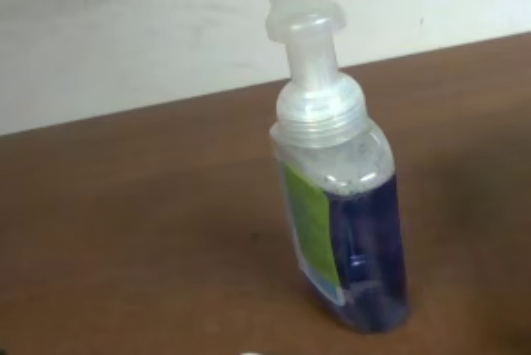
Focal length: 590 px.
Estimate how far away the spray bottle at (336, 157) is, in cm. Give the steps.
Real span: about 5.1 cm
Endpoints: (280, 169), (389, 147)
Span in pixels = sqrt((389 - 280)^2 + (169 - 147)^2) = 111 px
Distance from the camera = focal length * real span / span in pixels = 590 * 5.1 / 111 = 27.1 cm
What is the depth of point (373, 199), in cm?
27.0
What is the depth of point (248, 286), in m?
0.368
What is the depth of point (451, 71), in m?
0.575
